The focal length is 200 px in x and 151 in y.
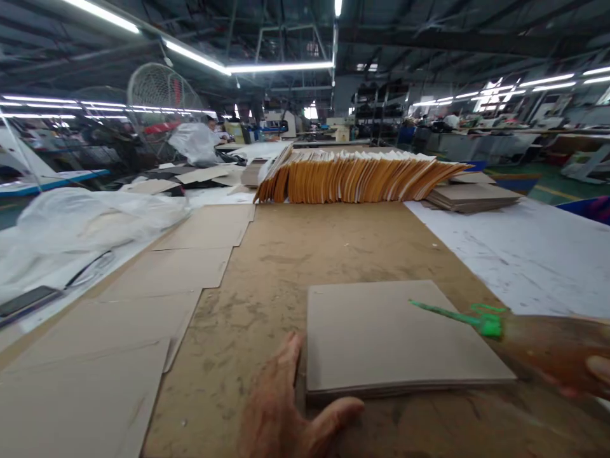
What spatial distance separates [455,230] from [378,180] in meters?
0.306

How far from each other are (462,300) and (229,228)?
1.936 ft

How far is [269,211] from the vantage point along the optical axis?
704 mm

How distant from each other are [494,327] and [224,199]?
0.914 meters

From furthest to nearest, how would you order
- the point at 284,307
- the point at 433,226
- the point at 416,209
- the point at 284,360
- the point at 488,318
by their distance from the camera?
the point at 416,209 > the point at 433,226 > the point at 284,307 > the point at 284,360 > the point at 488,318

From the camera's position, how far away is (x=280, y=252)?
478 millimetres

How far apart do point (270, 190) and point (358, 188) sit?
317 millimetres

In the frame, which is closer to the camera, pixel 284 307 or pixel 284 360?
pixel 284 360

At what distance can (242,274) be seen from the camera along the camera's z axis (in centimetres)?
42.1

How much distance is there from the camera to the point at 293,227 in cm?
58.6

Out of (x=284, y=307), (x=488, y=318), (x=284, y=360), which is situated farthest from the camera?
(x=284, y=307)

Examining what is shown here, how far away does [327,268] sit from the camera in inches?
16.43

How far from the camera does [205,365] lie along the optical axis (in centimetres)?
27.3

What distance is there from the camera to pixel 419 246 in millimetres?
463

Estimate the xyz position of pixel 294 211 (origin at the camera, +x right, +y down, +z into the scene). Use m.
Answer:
(-0.037, -0.080, 0.696)

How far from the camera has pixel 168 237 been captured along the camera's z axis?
1.898 feet

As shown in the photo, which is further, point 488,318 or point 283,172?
point 283,172

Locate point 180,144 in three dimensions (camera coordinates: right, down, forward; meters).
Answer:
(-0.717, -0.645, 1.174)

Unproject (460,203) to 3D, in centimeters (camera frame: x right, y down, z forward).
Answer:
(47.8, -10.3, 58.2)

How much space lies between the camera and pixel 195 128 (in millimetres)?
1152

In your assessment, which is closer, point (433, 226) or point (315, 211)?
point (433, 226)

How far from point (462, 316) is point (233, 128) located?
368.7 centimetres

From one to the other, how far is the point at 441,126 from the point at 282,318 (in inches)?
305.65
